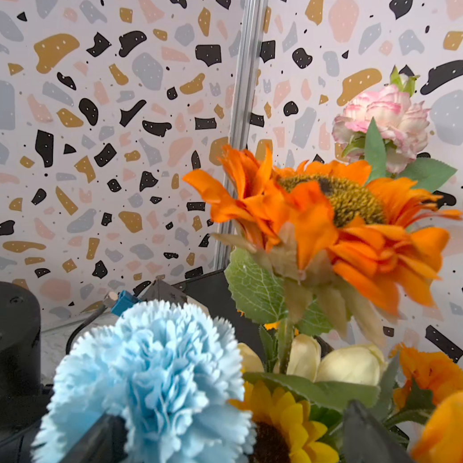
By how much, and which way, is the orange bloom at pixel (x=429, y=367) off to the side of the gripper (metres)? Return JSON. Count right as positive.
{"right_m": 0.149}
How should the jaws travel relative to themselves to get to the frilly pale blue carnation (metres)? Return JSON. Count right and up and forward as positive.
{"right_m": -0.018, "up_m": 0.011, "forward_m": -0.002}
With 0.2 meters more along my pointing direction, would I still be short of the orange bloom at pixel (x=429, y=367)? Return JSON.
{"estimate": false}
